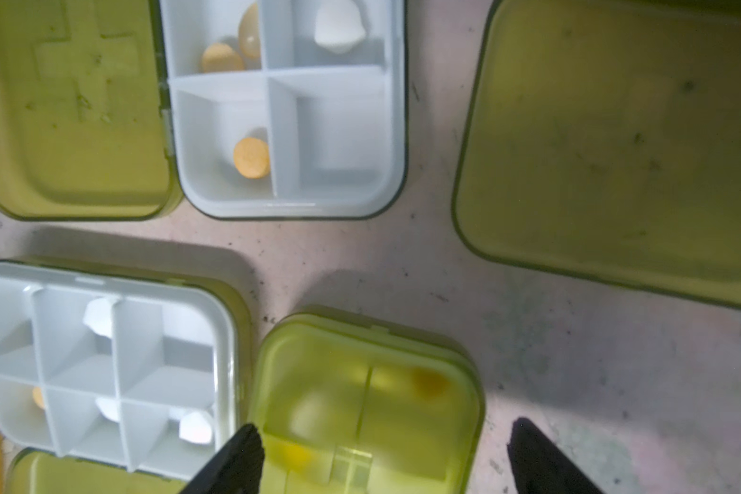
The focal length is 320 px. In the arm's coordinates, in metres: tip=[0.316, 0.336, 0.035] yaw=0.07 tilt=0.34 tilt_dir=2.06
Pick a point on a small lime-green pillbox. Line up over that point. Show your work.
Small lime-green pillbox: at (365, 399)
Going straight down, the gripper lands at: (380, 422)
Gap right in the picture ≈ -0.004 m
Gap up in the picture ≈ 0.007 m
Picture right, in the arm's axes = (cos(yaw), sin(yaw)) = (cos(0.07), sin(0.07)) = (0.998, 0.070)
Picture up, in the arm's axes = (-sin(yaw), cos(yaw)) = (-0.070, 0.998)
Move = gap right × picture right + gap up × picture up = -0.004 × (0.998, 0.070) + 0.007 × (-0.070, 0.998) = (-0.004, 0.007) m
Goal = tip + move = (0.316, 0.336) + (-0.004, 0.007) = (0.312, 0.343) m
Length of the move = √((-0.004)² + 0.007²) = 0.008 m
Lined up before the move (within 0.02 m)? 0.008 < 0.02, so yes
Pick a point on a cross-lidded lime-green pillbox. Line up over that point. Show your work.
Cross-lidded lime-green pillbox: at (285, 89)
Going straight down, the gripper lands at: (380, 422)
Gap right in the picture ≈ -0.029 m
Gap up in the picture ≈ 0.092 m
Picture right, in the arm's axes = (cos(yaw), sin(yaw)) = (cos(0.07), sin(0.07)) = (0.998, 0.070)
Picture up, in the arm's axes = (-sin(yaw), cos(yaw)) = (-0.070, 0.998)
Move = gap right × picture right + gap up × picture up = -0.029 × (0.998, 0.070) + 0.092 × (-0.070, 0.998) = (-0.035, 0.090) m
Goal = tip + move = (0.316, 0.336) + (-0.035, 0.090) = (0.281, 0.426) m
Length of the move = √((-0.035)² + 0.090²) = 0.097 m
Lined up before the move (within 0.02 m)? 0.097 ≥ 0.02, so no
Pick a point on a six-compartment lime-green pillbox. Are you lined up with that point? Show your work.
Six-compartment lime-green pillbox: at (101, 360)
Going straight down, the gripper lands at: (380, 422)
Gap right in the picture ≈ -0.111 m
Gap up in the picture ≈ 0.006 m
Picture right, in the arm's axes = (cos(yaw), sin(yaw)) = (cos(0.07), sin(0.07)) = (0.998, 0.070)
Picture up, in the arm's axes = (-sin(yaw), cos(yaw)) = (-0.070, 0.998)
Move = gap right × picture right + gap up × picture up = -0.111 × (0.998, 0.070) + 0.006 × (-0.070, 0.998) = (-0.111, -0.002) m
Goal = tip + move = (0.316, 0.336) + (-0.111, -0.002) = (0.205, 0.334) m
Length of the move = √((-0.111)² + (-0.002)²) = 0.111 m
Lined up (within 0.02 m)? 0.111 ≥ 0.02, so no
